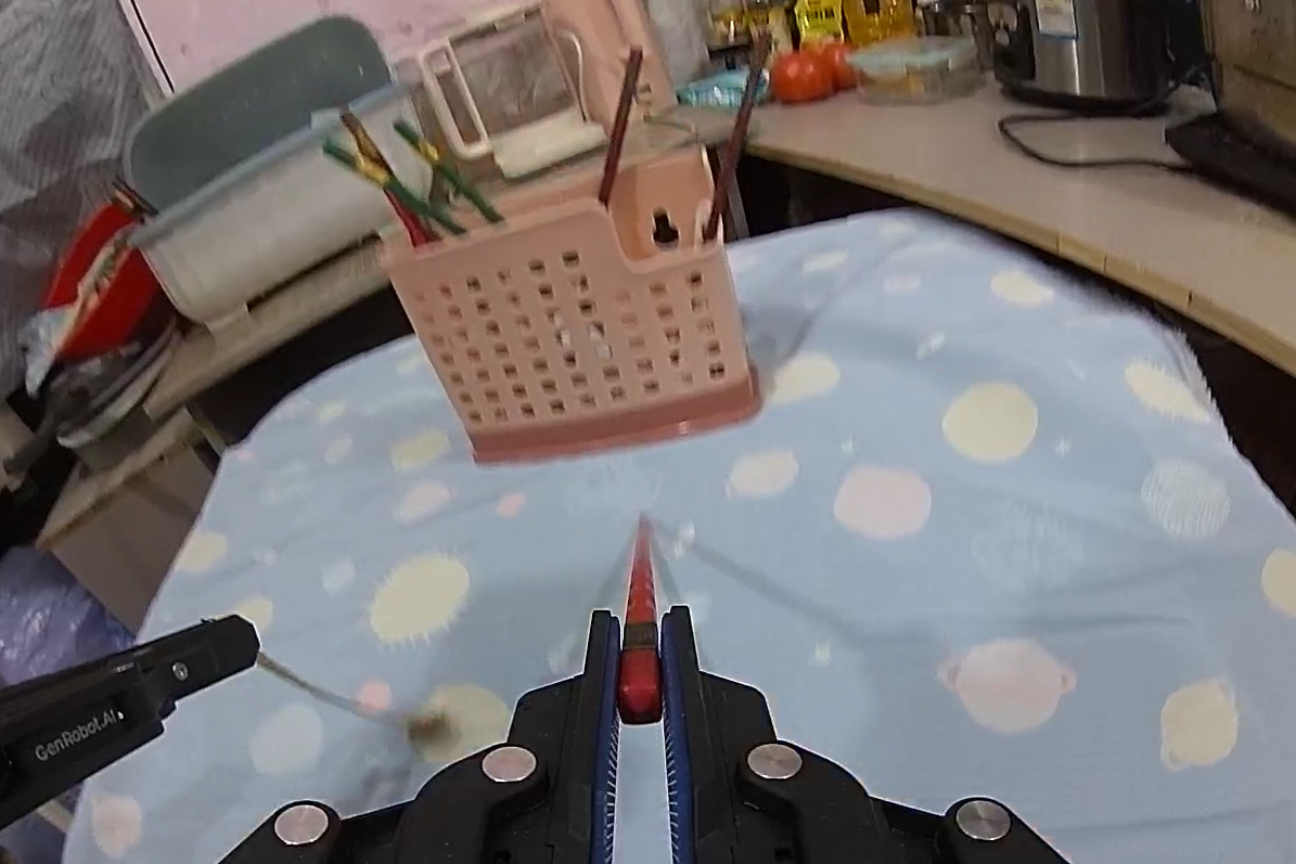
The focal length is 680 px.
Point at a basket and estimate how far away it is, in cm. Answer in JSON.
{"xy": [563, 333], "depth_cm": 36.2}
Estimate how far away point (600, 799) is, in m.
0.076
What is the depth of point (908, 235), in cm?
51.6
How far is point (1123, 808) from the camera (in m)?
0.161
